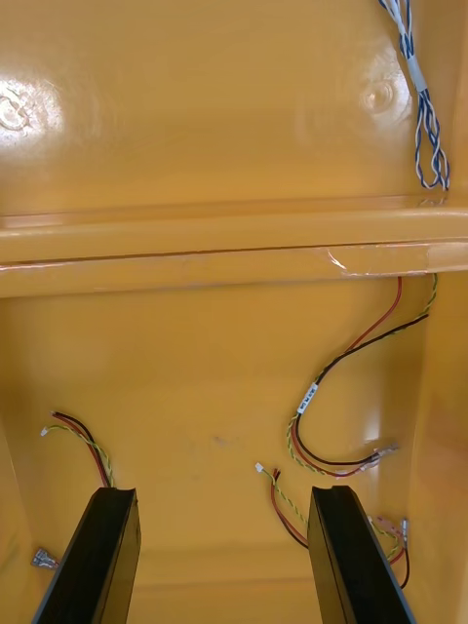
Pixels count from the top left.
Say which is nearer to the lens: point (404, 508) or point (190, 16). Return JSON. Answer: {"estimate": "point (190, 16)"}
Verify: point (354, 442) has smaller depth from the camera than point (425, 59). Return JSON. Answer: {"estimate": false}
Work out how far point (323, 370) is from the camera's viewpoint. Answer in centimeters. Return JSON. Answer: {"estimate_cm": 26.3}
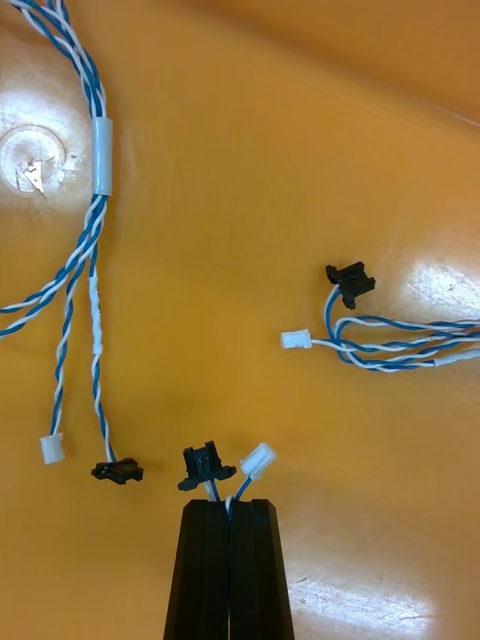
Say which is nearer to the lens: point (428, 175) or point (404, 602). Return JSON. Answer: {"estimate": "point (428, 175)"}
Work out how far point (458, 320) is from the camera's viewpoint. Answer in centimeters. Return JSON. Answer: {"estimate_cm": 12.2}
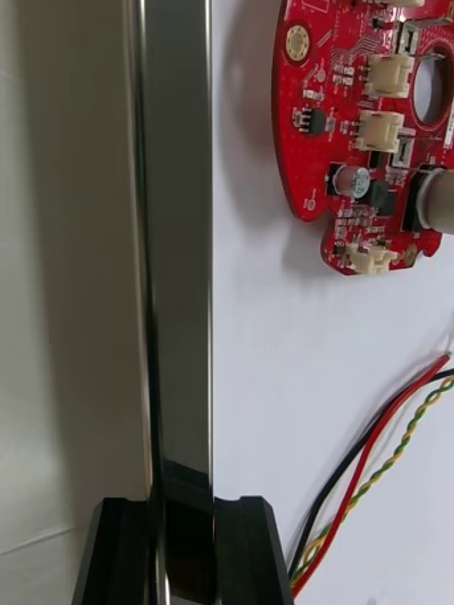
Say which is nearer to the lens: point (5, 531) or point (19, 72). Return JSON. Answer: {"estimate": "point (19, 72)"}
Work out how far point (332, 298) is from the camera's viewpoint. Answer in centimeters. Return JSON. Answer: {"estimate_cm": 14.6}
